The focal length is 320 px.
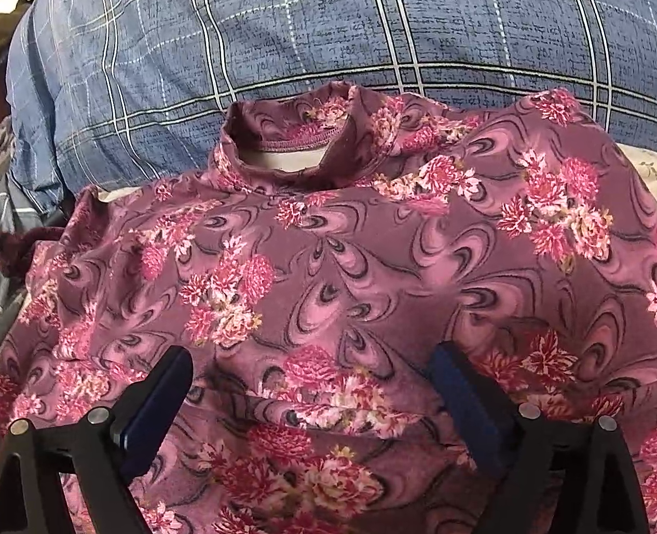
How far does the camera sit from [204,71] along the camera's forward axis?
222 millimetres

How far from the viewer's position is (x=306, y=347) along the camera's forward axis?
127mm

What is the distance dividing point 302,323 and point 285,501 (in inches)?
2.92

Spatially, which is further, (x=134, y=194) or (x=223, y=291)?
(x=134, y=194)

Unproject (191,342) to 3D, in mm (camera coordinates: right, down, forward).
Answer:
(-67, 38, 144)

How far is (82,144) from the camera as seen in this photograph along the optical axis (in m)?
0.297

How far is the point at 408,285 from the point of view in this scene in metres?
0.134

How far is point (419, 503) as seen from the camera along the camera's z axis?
3.12 inches

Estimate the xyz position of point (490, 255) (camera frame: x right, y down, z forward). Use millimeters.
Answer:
(73, -5, 130)

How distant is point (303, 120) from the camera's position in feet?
0.709

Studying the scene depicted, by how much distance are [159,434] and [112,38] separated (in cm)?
37.0

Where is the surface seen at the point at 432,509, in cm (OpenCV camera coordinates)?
(3.5, 7.8, 7.6)

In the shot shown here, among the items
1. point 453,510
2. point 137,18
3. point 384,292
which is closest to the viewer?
point 453,510

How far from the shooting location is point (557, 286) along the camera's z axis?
11.0 cm

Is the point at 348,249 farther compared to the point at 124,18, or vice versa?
the point at 124,18

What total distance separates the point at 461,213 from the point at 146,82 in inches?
11.93

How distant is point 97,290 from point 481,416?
245 millimetres

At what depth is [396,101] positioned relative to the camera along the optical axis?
195 mm

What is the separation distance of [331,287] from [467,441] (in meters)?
0.089

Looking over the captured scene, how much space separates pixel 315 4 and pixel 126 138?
24.4 cm

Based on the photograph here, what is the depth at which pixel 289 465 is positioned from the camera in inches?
3.92

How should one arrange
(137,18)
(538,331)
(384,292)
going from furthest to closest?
(137,18)
(384,292)
(538,331)

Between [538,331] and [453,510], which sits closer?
[453,510]
